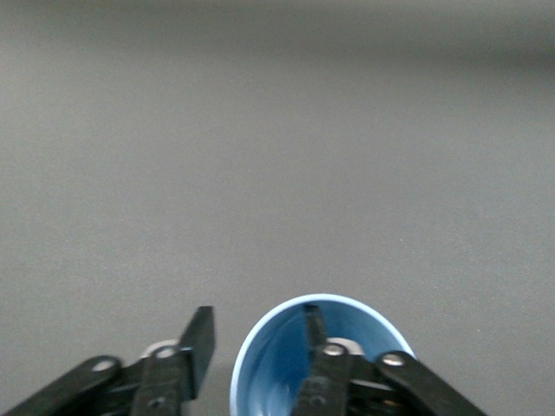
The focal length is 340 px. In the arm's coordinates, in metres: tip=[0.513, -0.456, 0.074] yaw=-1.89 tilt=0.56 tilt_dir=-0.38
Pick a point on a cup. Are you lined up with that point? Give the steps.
Cup: pixel (270, 370)
Spot straight below the gripper: (259, 340)
Error right in the image ≈ 0.005 m
Error up in the image ≈ -0.013 m
Image right, in the arm's axes = (cos(yaw), sin(yaw)) = (cos(-1.89), sin(-1.89)) = (-0.314, -0.949)
Image up, in the arm's axes = (-sin(yaw), cos(yaw)) = (0.949, -0.314)
Move = error right × image right + error up × image up = 0.005 × (-0.314, -0.949) + (-0.013) × (0.949, -0.314) = (-0.014, -0.001) m
Target = tip + move = (0.513, -0.456) + (-0.014, -0.001) = (0.499, -0.457) m
Distance to move = √((-0.014)² + (-0.001)²) = 0.014 m
Lined up (within 0.02 m)? 0.014 < 0.02, so yes
